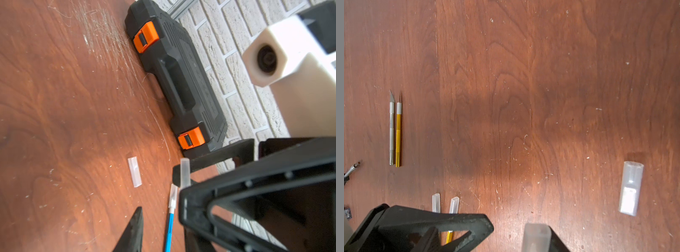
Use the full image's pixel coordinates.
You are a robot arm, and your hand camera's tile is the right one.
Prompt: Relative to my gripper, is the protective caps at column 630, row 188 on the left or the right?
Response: The protective caps at column 630, row 188? right.

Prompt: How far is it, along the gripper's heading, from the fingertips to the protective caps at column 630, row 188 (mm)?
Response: 49 millimetres forward.

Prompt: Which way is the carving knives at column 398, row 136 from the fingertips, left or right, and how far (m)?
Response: 0.173 metres left, more or less.

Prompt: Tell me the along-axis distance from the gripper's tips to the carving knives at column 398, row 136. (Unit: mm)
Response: Estimated 234 millimetres.

